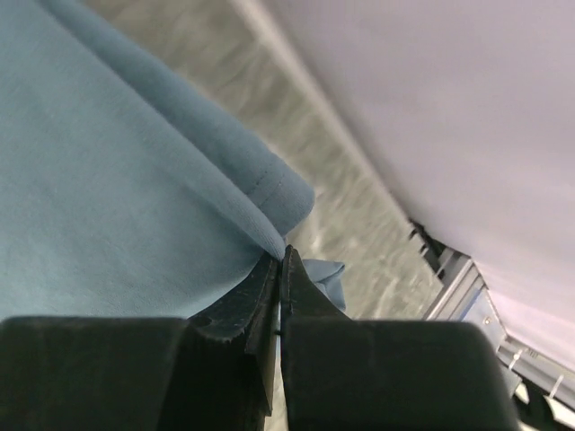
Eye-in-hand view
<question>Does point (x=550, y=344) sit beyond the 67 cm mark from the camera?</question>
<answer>no</answer>
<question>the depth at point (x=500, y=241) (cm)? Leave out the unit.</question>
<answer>26.8</answer>
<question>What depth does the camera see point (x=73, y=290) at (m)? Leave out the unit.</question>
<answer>0.150</answer>
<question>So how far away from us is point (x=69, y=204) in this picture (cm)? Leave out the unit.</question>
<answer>13.7</answer>
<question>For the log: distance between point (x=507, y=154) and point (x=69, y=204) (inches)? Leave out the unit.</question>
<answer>7.7</answer>
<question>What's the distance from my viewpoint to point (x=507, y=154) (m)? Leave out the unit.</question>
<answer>0.171</answer>
